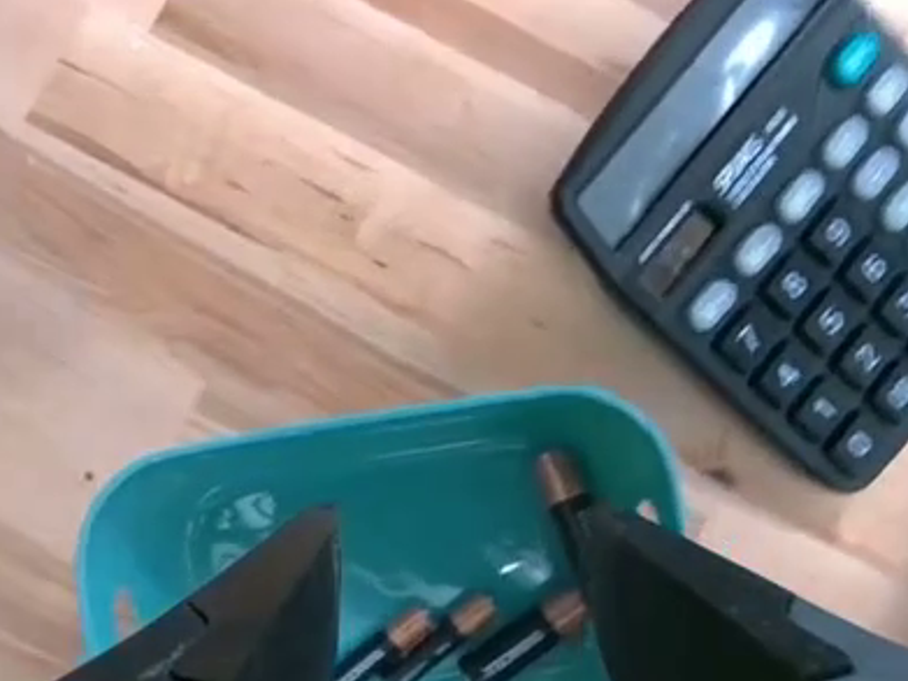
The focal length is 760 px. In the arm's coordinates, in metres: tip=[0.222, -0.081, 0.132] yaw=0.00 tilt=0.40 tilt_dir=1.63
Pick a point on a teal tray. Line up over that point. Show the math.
Teal tray: at (421, 470)
Spot straight below the gripper: (449, 481)
Error right in the picture ≈ -0.009 m
Error up in the picture ≈ 0.003 m
Picture right, in the arm's axes = (cos(yaw), sin(yaw)) = (cos(0.00), sin(0.00)) = (1.000, 0.000)
Picture up, in the arm's axes = (-sin(yaw), cos(yaw)) = (0.000, 1.000)
Move = error right · picture right + error up · picture up = -0.009 · (1.000, 0.000) + 0.003 · (0.000, 1.000) = (-0.009, 0.003) m
Target = tip + move = (0.222, -0.081) + (-0.009, 0.003) = (0.213, -0.078) m
Length of the move = √((-0.009)² + 0.003²) = 0.009 m
Lined up already (within 0.02 m)? 0.009 < 0.02, so yes
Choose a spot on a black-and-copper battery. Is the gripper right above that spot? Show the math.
Black-and-copper battery: at (551, 624)
Spot straight below the gripper: (449, 481)
Error right in the picture ≈ 0.033 m
Error up in the picture ≈ -0.047 m
Picture right, in the arm's axes = (cos(yaw), sin(yaw)) = (cos(0.00), sin(0.00)) = (1.000, 0.000)
Picture up, in the arm's axes = (-sin(yaw), cos(yaw)) = (0.000, 1.000)
Move = error right · picture right + error up · picture up = 0.033 · (1.000, 0.000) + (-0.047) · (0.000, 1.000) = (0.033, -0.047) m
Target = tip + move = (0.222, -0.081) + (0.033, -0.047) = (0.255, -0.128) m
Length of the move = √(0.033² + (-0.047)²) = 0.057 m
Lined up (within 0.02 m)? 0.057 ≥ 0.02, so no
